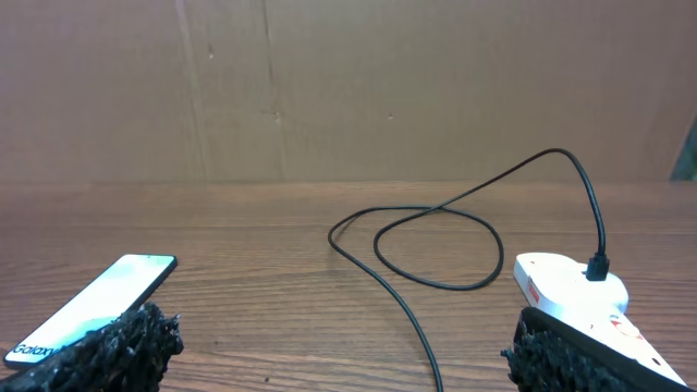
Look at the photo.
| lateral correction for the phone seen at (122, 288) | Left |
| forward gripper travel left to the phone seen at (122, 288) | 23.2 cm |
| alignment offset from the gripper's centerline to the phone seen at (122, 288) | Left 24.5 cm and down 18.1 cm |
